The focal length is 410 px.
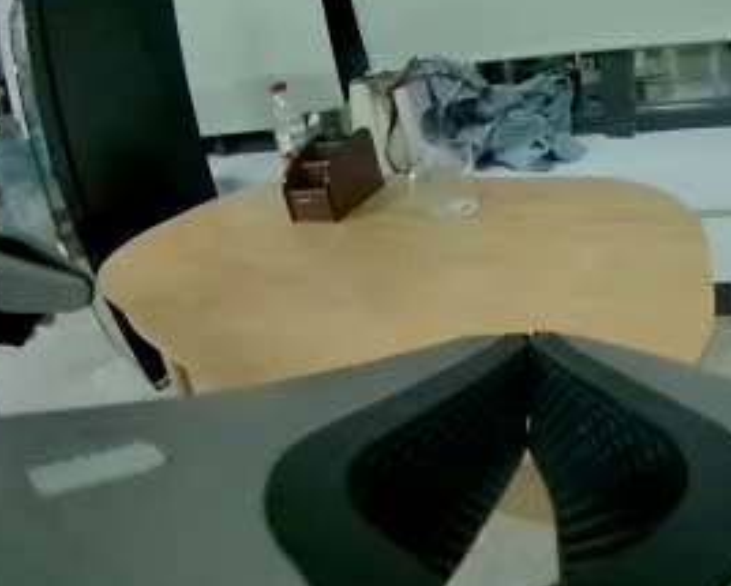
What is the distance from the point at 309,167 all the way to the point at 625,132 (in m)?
0.733

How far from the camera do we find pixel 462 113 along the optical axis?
0.818 m

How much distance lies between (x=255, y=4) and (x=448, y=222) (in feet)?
3.954

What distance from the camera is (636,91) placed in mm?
815

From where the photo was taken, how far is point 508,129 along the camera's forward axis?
80.9 cm

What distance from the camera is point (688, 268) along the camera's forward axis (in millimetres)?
311

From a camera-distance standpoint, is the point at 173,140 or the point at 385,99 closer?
the point at 385,99

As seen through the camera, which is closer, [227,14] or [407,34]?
[407,34]

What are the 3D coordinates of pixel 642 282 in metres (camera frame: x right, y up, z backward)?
(0.246, -0.006, -0.328)

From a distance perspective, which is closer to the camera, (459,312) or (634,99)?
(459,312)

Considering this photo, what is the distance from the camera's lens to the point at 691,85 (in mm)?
789

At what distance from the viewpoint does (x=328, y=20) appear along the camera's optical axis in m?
1.102

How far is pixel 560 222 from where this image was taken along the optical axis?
0.469 metres

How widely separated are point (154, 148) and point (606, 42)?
1.155m

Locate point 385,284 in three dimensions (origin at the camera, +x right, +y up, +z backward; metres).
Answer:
(0.022, 0.009, -0.479)

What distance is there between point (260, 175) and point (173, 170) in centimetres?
39.3

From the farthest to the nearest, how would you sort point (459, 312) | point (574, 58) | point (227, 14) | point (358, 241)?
point (227, 14), point (574, 58), point (358, 241), point (459, 312)

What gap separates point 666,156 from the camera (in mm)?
670

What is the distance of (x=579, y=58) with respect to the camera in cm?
81.2

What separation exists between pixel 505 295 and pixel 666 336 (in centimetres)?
15.7

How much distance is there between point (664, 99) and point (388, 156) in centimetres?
77.5

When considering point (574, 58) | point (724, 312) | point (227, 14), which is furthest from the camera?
point (227, 14)

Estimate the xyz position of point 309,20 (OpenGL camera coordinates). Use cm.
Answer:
(-23.2, 80.7, -114.0)
